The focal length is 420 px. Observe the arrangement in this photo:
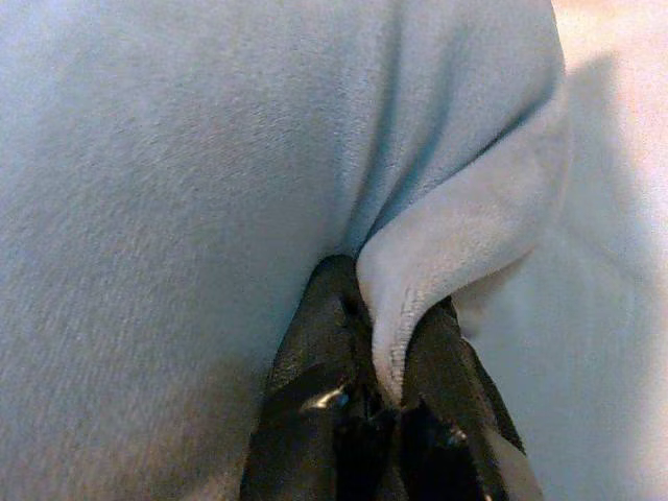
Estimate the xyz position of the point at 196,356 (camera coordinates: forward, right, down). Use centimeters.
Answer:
(6.7, -2.1, 1.7)

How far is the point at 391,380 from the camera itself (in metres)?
0.064

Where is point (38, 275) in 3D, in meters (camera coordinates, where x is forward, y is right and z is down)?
(0.059, -0.041, 0.004)

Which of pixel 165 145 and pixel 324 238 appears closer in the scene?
pixel 165 145

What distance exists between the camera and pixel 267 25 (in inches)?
2.95

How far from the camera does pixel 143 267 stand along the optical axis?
0.063m

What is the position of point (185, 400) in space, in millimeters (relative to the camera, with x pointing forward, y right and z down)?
(65, -23, 23)

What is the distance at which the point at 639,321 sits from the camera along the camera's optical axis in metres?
0.171

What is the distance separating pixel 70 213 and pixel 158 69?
0.027m

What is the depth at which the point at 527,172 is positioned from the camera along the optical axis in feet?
0.313

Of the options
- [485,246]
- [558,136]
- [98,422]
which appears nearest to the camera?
[98,422]

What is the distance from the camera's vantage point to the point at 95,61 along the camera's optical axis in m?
0.069

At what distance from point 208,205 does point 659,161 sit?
22.9 cm

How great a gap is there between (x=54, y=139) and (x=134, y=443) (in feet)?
0.153

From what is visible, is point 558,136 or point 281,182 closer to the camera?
point 281,182

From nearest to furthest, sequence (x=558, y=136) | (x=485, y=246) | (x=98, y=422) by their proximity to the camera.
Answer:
(x=98, y=422) → (x=485, y=246) → (x=558, y=136)

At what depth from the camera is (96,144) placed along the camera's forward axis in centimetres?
6.4

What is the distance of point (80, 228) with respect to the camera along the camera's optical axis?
0.202 ft

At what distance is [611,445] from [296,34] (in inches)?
6.78

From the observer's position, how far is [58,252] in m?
0.060

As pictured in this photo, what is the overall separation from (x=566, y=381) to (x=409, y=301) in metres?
0.143

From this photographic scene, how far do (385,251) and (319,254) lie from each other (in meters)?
0.014

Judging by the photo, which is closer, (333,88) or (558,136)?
(333,88)
